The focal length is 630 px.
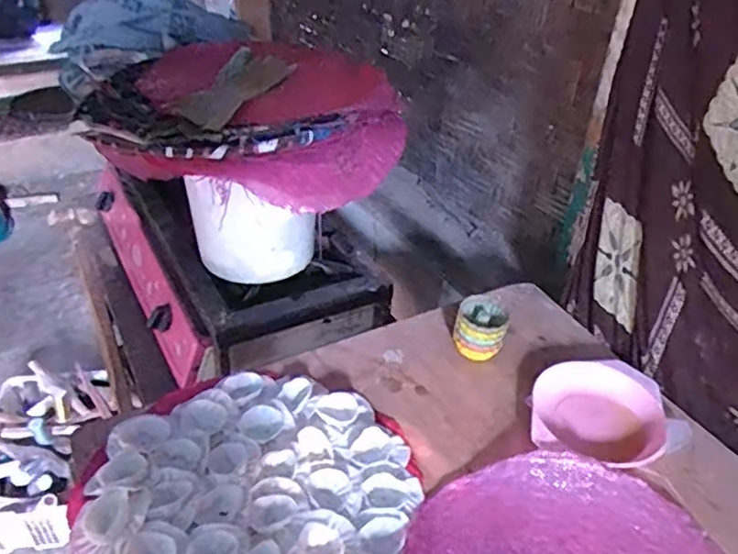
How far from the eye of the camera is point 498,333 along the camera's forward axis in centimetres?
77.6

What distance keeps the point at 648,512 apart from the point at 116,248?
1.07 meters

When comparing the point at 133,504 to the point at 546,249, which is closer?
the point at 133,504

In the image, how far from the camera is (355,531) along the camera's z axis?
591 mm

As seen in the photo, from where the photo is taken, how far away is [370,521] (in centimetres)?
59.8

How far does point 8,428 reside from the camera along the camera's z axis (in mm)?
1638

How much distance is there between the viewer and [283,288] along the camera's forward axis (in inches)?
42.44

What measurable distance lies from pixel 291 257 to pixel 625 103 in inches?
21.45

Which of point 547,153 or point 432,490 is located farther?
point 547,153

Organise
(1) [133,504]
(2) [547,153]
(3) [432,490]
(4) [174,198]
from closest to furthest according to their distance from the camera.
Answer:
(1) [133,504] → (3) [432,490] → (2) [547,153] → (4) [174,198]

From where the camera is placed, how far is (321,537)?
1.923ft

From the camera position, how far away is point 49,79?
8.443ft

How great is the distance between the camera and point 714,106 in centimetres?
64.7

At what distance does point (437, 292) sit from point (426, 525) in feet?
2.41

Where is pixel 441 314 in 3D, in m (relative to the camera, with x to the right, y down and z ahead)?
(0.100, 0.051, 0.873)

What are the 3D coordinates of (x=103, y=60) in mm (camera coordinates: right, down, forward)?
(-433, -353, 1029)

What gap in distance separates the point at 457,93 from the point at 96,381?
130.2 cm

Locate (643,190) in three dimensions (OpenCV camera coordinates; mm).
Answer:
(328, -104, 757)

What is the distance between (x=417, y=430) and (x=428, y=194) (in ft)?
2.54

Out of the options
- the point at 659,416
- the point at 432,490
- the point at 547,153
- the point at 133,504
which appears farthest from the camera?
the point at 547,153

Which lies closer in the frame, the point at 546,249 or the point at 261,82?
the point at 261,82

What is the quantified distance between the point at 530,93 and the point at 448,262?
0.35m

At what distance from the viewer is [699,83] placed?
26.12 inches
